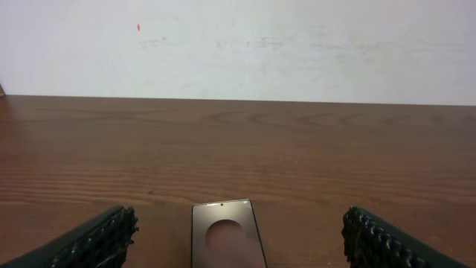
Q: Compute the left/right, up/down and forward/back components of the move to the phone located at (227,246), in the hand frame. (Unit: mm)
A: 14 mm to the left, 155 mm down, 113 mm forward
